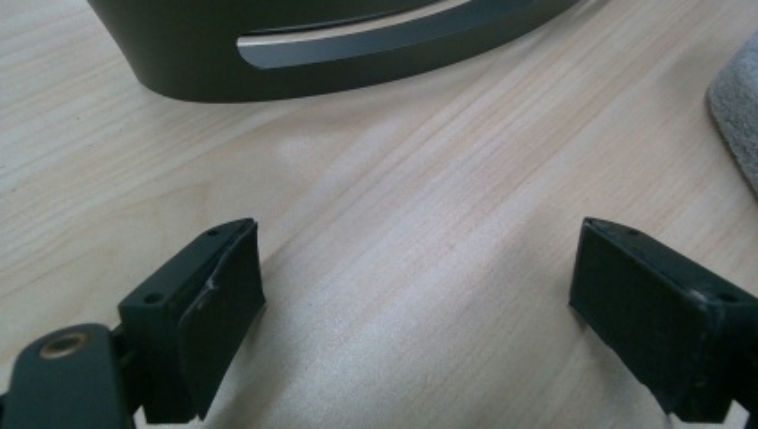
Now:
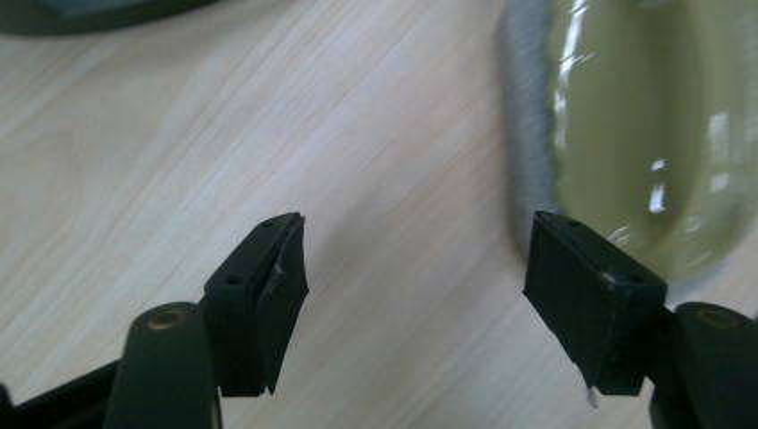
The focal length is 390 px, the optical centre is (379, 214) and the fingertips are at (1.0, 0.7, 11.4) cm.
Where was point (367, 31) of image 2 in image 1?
[555, 108]
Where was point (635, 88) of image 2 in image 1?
out of view
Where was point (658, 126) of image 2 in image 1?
out of view
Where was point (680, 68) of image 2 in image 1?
out of view
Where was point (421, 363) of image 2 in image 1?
out of view
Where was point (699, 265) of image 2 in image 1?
out of view
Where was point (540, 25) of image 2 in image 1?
out of view
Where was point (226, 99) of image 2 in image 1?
[396, 162]
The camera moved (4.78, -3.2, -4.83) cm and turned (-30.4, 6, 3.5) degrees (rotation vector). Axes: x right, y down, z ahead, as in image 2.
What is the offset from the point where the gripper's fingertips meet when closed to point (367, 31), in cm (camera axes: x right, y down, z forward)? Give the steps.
Match in image 1: (555, 108)
Lens distortion: small
Without the rotation = (555, 108) rotated by (30.4, -6, -3.5) degrees = (546, -185)
Parallax in y = -185 - 31 = -216 px
Pixels from centre = -185 - 214 = -399 px
Depth = (focal length · move down - pixels from centre · move ahead) / parallax = (390 · (-3.2) - (-399) · (-4.83)) / (-216) = (-1248 - 1927.17) / (-216) = -3175.17 / (-216) = 14.7 cm
Right of the camera = (x - centre x) · depth / focal length = (367 - 379) · 14.7 / 390 = -0.5 cm
Down from the camera = (y - centre y) · depth / focal length = (31 - 214) · 14.7 / 390 = -6.9 cm
Offset = (right, down, depth) - fingertips = (-0.5, -6.9, 14.7) - (1.0, 0.7, 11.4) = (-1.5, -7.6, 3.3) cm
Between the fingers? no
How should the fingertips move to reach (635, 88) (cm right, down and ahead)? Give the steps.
Match in image 1: out of view, so can't triangulate
Depth by eye ≈ 13.1 cm
Right of the camera = (x - centre x) · depth / focal length = (635 - 379) · 13.1 / 390 = 8.6 cm
Down from the camera = (y - centre y) · depth / focal length = (88 - 214) · 13.1 / 390 = -4.2 cm
Offset = (right, down, depth) - fingertips = (8.6, -4.2, 13.1) - (1.0, 0.7, 11.4) = (7.6, -4.9, 1.7) cm
Between the fingers? no
